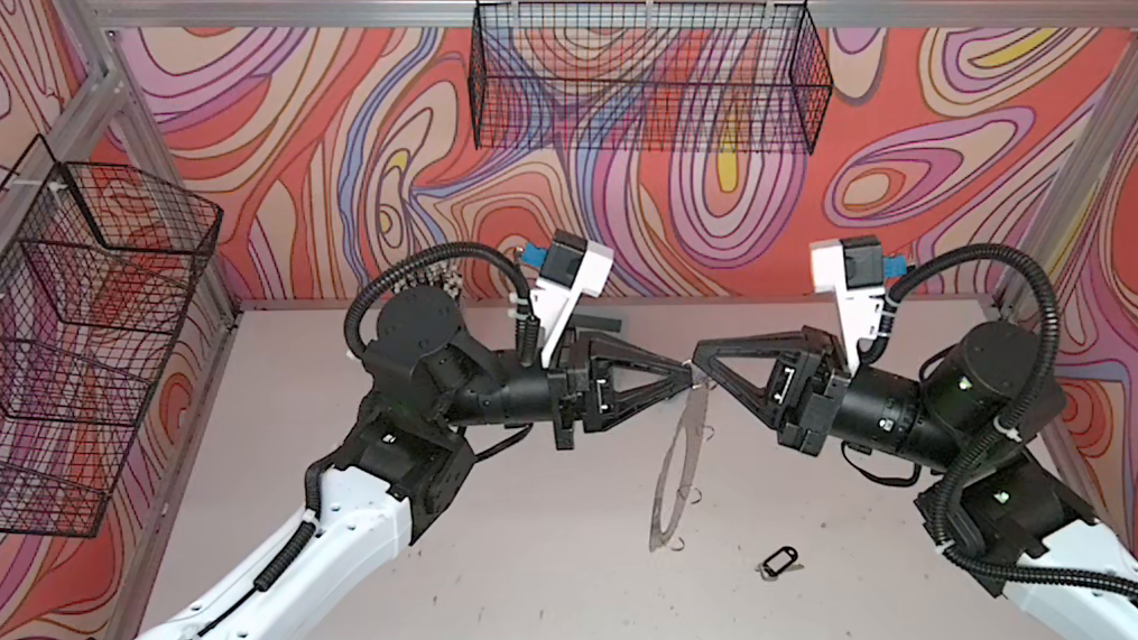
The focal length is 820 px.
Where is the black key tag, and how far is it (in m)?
(776, 564), 0.963 m
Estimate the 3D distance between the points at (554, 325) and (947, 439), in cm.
28.5
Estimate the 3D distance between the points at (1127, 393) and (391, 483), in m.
0.933
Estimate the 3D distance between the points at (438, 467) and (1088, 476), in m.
0.944
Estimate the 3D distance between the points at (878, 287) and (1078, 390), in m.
0.760
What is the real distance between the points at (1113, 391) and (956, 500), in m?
0.676
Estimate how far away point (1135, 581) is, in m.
0.490
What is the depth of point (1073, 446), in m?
1.141
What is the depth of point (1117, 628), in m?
0.478
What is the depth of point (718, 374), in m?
0.605
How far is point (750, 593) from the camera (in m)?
0.950
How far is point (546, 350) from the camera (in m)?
0.589
